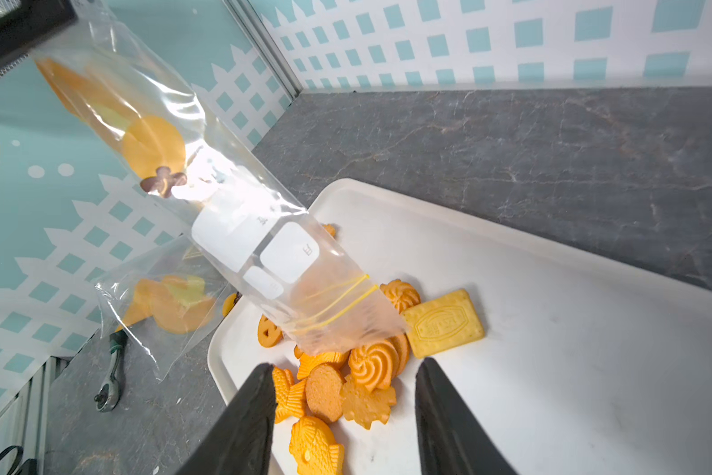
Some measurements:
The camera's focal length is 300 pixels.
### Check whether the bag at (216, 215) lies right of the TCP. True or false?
false

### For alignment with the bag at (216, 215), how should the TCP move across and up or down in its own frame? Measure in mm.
59 mm to the left, 25 mm up

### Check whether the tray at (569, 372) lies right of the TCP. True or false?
true

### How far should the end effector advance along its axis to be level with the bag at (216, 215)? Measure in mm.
63 mm

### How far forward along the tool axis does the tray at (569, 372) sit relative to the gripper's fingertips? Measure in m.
0.072 m

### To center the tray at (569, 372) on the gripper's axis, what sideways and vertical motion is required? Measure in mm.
149 mm to the right, 86 mm down

